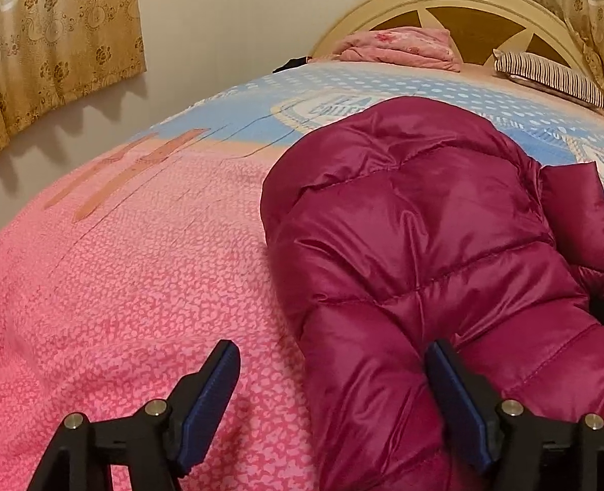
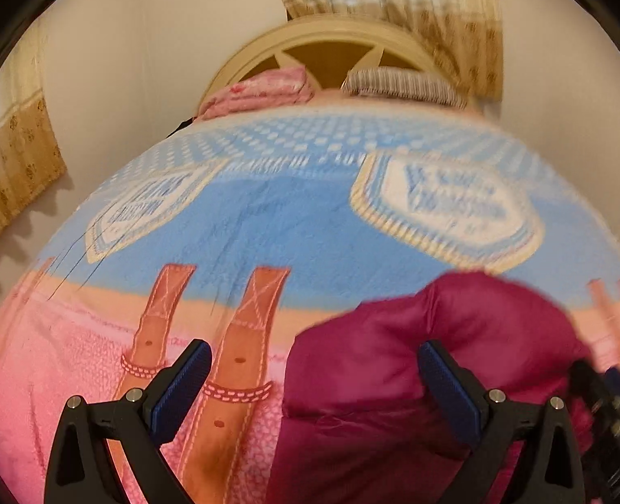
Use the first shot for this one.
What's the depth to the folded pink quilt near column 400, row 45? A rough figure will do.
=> 1115 millimetres.
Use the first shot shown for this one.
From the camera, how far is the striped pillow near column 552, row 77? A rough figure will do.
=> It's roughly 932 millimetres from the lens.
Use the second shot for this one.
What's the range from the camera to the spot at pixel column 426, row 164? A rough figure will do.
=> Its depth is about 425 millimetres.
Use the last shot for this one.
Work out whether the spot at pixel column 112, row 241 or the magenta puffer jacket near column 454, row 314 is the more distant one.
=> It's the spot at pixel column 112, row 241.
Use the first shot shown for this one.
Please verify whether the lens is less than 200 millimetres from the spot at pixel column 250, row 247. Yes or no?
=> no
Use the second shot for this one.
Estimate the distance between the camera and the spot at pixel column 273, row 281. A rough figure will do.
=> The depth is 242 millimetres.
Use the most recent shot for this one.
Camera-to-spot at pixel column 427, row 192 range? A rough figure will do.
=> Roughly 345 millimetres from the viewpoint.
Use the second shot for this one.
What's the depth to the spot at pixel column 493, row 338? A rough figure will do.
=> The depth is 83 millimetres.
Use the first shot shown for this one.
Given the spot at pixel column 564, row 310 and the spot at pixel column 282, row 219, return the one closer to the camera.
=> The spot at pixel column 564, row 310 is nearer the lens.
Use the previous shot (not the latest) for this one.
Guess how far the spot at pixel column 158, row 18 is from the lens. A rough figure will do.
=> About 1148 millimetres.
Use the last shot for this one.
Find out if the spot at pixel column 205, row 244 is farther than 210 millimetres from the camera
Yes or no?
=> yes
